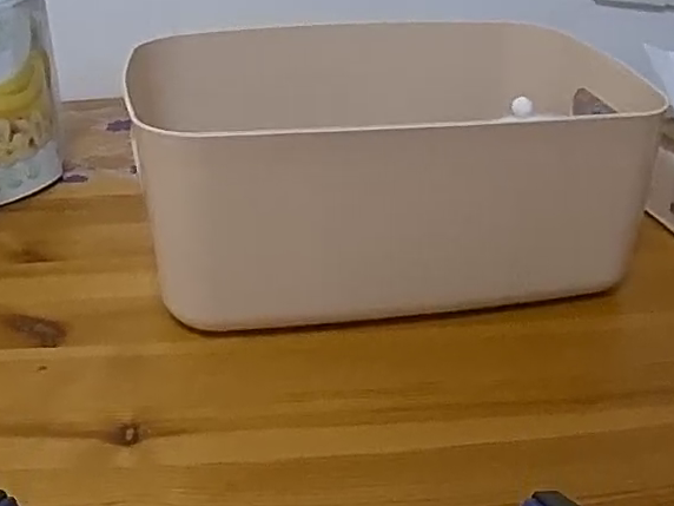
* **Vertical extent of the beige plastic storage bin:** 11.8 cm
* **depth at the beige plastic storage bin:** 40.6 cm
